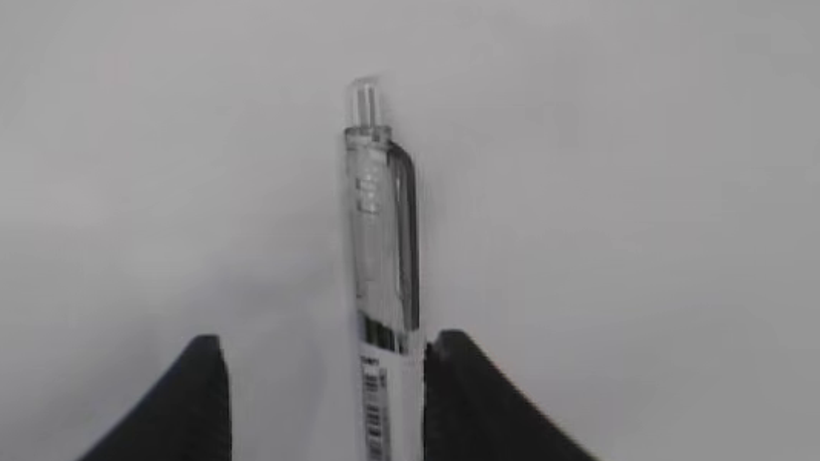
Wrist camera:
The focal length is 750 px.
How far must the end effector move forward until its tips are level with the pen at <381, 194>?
65mm
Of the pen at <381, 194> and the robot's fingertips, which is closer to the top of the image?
the pen at <381, 194>
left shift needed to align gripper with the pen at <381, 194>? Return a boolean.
false
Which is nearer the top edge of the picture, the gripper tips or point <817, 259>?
point <817, 259>
